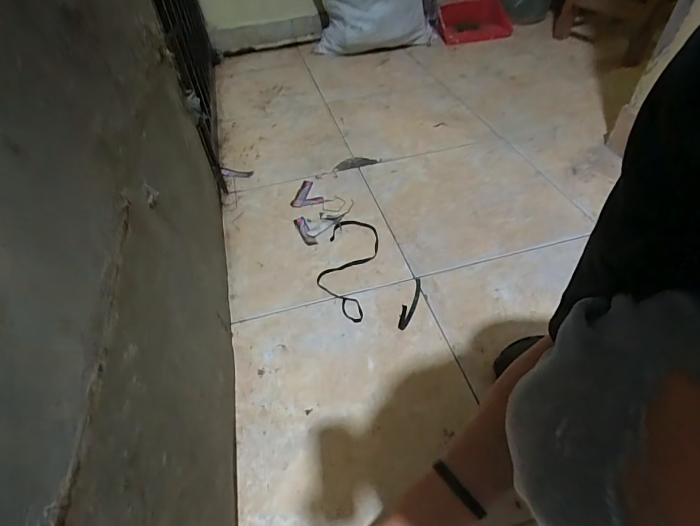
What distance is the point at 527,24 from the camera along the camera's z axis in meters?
1.70

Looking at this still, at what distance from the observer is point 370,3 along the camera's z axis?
1633 mm

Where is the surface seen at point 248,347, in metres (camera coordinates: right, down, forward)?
(-0.170, 0.140, 0.661)

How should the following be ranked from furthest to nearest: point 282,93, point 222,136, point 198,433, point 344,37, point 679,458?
point 344,37 → point 282,93 → point 222,136 → point 198,433 → point 679,458

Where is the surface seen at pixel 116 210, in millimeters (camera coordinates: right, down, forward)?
(-194, -43, 328)

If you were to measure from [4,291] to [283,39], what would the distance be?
1.75 meters

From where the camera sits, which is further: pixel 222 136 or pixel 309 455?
pixel 222 136

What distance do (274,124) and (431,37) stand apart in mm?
936

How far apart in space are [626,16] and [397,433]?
5.229 feet

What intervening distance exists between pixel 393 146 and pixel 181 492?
965 mm

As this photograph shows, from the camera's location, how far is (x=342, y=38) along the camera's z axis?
1564mm

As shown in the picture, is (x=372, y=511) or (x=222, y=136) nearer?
(x=372, y=511)

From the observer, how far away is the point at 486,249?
2.575ft

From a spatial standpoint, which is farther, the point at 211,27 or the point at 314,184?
the point at 211,27

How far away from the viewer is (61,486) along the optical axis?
0.642 ft

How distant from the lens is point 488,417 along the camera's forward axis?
388 mm

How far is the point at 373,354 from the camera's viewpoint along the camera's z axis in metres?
0.64

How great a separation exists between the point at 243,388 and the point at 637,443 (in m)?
0.55

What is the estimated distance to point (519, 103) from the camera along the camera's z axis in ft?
4.19

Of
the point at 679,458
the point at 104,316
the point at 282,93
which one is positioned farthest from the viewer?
the point at 282,93

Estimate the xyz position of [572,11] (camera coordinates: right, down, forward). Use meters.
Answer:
(0.878, -0.991, 1.563)

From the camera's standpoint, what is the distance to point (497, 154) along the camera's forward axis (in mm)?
1035

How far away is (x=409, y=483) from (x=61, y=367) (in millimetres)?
437
